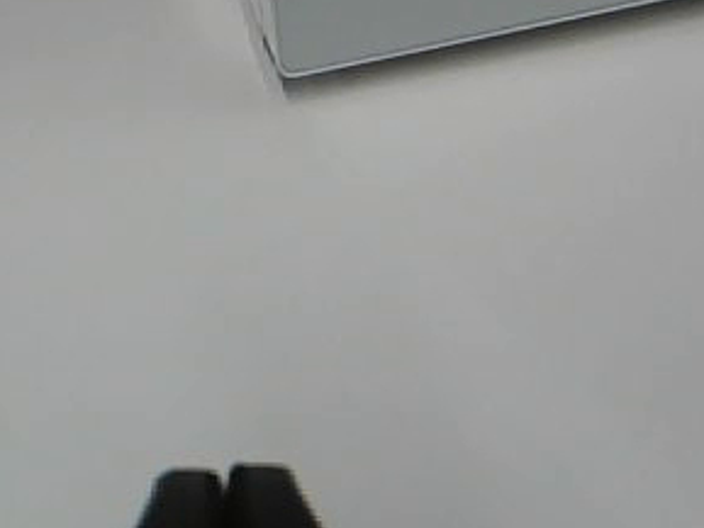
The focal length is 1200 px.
What's the z-distance of pixel [507, 200] from the camera (mm)?
491 mm
Let me check the distance from pixel [313, 431] to pixel [130, 283]. In mm, please.
103 mm
Compute the depth of pixel [130, 283] in camera coordinates. In mm, please.
473 mm
